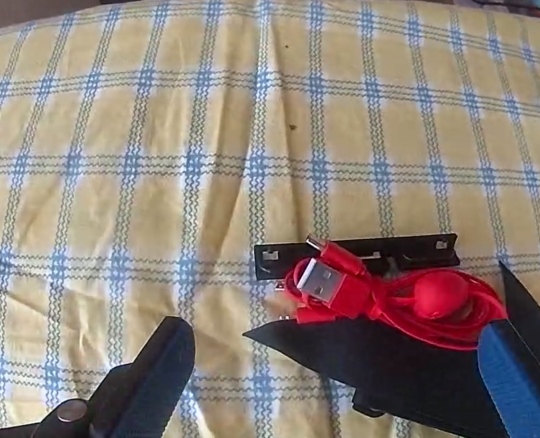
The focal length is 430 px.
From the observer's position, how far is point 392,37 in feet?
0.730

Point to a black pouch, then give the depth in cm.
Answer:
[422,380], 14.6 cm

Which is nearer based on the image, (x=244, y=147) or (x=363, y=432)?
(x=363, y=432)

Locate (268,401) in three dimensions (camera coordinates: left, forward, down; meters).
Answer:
(0.002, 0.155, 0.071)

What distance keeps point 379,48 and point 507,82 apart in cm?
8.4

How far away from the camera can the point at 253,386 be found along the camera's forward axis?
157mm

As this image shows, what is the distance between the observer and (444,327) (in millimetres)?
150

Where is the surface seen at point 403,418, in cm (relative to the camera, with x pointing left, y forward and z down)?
(-5.0, 14.9, 7.9)

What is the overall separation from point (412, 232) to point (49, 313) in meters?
0.164

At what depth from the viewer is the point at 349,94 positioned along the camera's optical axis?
208mm

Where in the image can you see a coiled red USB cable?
(387,297)

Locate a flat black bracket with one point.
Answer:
(408,249)

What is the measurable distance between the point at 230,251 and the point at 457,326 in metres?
0.096

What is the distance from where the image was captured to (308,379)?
0.159 metres

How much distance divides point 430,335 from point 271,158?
0.333 ft

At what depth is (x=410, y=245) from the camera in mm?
177

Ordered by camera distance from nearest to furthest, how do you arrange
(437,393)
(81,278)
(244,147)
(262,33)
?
(437,393) < (81,278) < (244,147) < (262,33)

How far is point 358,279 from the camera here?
149 millimetres

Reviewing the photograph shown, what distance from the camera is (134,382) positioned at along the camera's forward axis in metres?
0.084

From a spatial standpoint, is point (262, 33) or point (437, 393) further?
point (262, 33)
